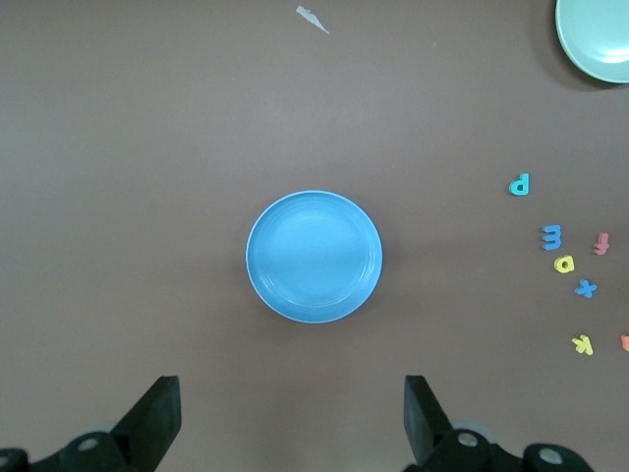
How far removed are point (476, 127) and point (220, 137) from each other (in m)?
0.370

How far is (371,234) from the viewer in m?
0.550

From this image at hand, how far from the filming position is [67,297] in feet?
1.940

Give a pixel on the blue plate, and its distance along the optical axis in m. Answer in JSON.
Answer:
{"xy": [314, 257], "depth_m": 0.573}

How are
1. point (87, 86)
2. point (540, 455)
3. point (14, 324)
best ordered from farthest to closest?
point (14, 324) > point (87, 86) > point (540, 455)

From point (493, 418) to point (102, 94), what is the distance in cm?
78.7

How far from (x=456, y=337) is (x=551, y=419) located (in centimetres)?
22.2

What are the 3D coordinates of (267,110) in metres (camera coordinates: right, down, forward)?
(-0.071, -0.186, 0.544)

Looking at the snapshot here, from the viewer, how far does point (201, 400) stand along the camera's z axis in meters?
0.620

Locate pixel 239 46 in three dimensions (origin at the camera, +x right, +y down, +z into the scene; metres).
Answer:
(-0.109, -0.271, 0.530)

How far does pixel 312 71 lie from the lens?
535 millimetres

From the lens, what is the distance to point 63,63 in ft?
1.749

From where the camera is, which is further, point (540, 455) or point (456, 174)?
point (456, 174)

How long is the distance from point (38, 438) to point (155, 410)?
0.706 m

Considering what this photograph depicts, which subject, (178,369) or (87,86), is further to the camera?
(178,369)

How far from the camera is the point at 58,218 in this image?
1.871ft

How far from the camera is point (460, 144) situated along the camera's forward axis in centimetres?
55.1

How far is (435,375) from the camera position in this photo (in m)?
0.612
